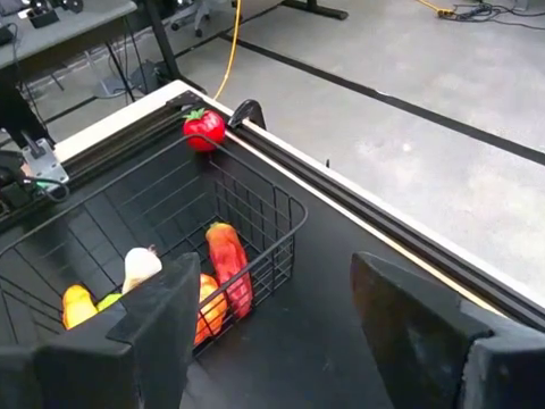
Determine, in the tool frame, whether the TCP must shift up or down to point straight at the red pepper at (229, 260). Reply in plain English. It's down in the gripper's frame.
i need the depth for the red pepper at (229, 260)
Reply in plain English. That's 44.4 cm.
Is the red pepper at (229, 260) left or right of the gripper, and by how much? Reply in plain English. Maybe 3.2 cm to the left.
